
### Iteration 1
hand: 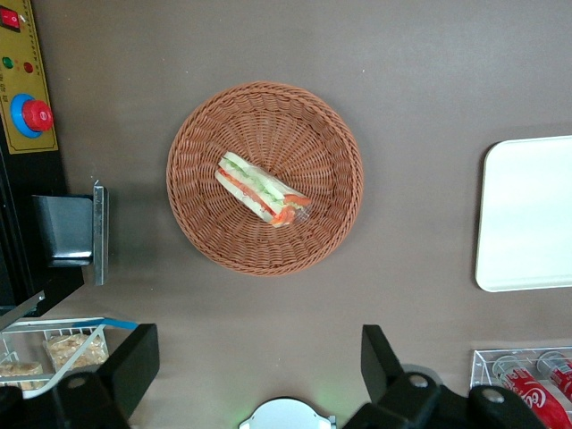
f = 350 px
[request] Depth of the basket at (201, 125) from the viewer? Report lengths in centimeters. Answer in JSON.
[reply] {"value_cm": 50.6}
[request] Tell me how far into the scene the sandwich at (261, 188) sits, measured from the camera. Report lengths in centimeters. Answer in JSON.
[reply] {"value_cm": 47.2}
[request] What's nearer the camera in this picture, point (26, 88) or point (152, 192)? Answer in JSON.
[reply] {"value": "point (26, 88)"}

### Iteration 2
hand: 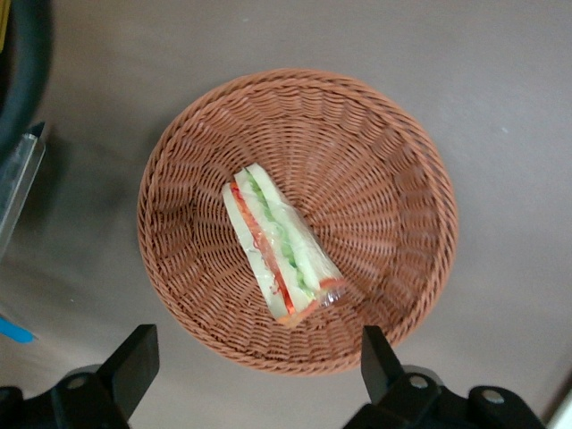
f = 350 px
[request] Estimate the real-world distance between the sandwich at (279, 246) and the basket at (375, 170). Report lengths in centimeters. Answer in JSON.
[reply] {"value_cm": 12.9}
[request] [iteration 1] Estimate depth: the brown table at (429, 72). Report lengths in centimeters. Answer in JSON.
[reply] {"value_cm": 52.2}
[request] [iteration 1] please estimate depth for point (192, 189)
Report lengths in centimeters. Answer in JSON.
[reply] {"value_cm": 55.2}
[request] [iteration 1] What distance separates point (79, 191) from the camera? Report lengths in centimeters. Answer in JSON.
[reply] {"value_cm": 58.0}
